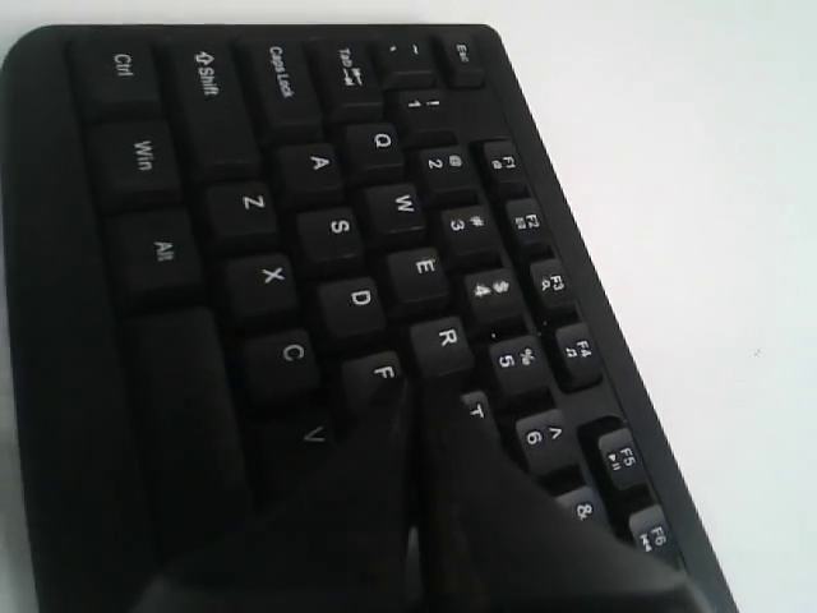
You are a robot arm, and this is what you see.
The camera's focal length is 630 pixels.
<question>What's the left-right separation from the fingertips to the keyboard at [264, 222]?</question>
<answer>In the left-right direction, the keyboard is displaced from the claw by 1.4 inches left.</answer>
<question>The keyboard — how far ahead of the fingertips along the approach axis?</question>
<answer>The forward offset of the keyboard from the gripper's fingertips along the gripper's axis is 1.7 inches.</answer>
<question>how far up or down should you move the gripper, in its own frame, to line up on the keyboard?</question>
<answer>According to the wrist camera, the keyboard sits relative to the claw's center line at 1.4 inches up.</answer>
